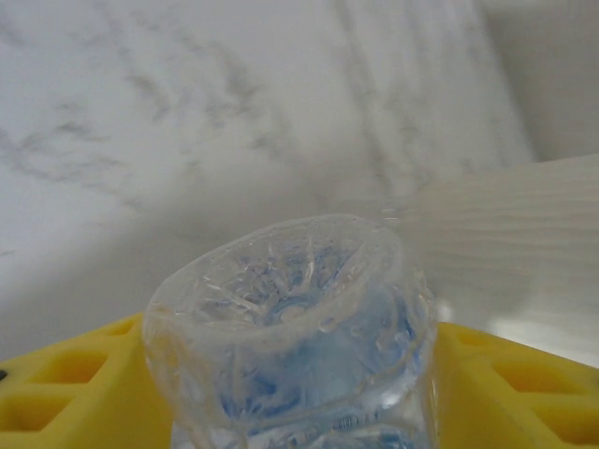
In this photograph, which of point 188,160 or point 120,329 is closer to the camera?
point 120,329

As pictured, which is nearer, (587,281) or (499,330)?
(587,281)

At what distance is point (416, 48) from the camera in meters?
0.351

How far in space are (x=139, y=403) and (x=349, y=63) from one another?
28.2 centimetres

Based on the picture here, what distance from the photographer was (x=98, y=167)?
175mm

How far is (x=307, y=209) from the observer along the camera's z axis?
0.262m

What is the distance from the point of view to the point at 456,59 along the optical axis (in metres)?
0.401

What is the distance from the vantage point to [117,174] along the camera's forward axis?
18.1 cm

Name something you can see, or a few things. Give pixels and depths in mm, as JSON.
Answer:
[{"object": "Pocari Sweat bottle", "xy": [290, 309], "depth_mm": 112}]

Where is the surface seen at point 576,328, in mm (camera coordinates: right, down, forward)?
(156, 60, 204)

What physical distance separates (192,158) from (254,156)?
4.2 cm

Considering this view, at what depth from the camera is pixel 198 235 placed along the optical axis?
20.9 cm

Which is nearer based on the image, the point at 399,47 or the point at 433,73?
the point at 399,47

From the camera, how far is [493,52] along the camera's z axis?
0.467m

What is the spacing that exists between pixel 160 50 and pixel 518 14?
1.529ft

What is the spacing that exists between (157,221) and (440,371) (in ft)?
0.522

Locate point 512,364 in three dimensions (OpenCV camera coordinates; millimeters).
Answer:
(42, 27, 70)

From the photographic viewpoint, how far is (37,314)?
160 millimetres
